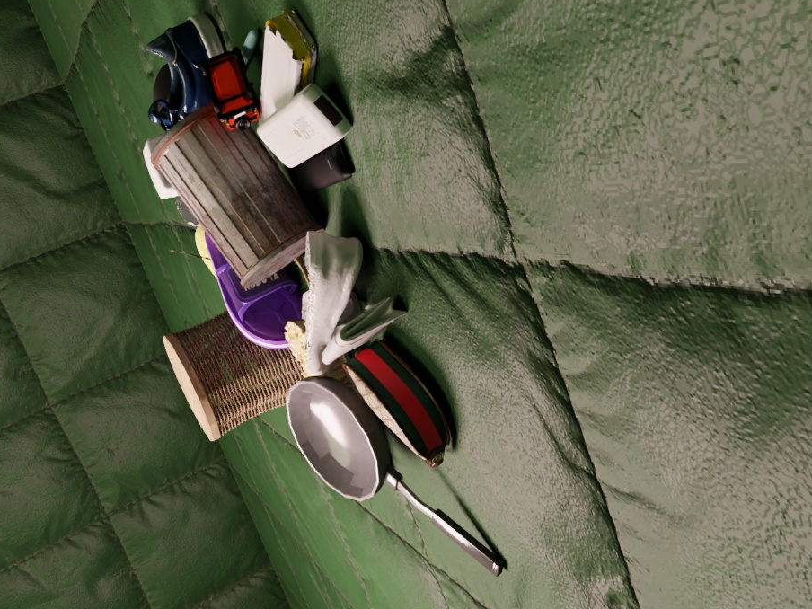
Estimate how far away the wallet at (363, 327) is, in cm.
91.8
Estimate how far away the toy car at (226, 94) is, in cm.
94.8
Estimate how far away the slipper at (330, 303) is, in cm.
98.8
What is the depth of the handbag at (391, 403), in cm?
95.7
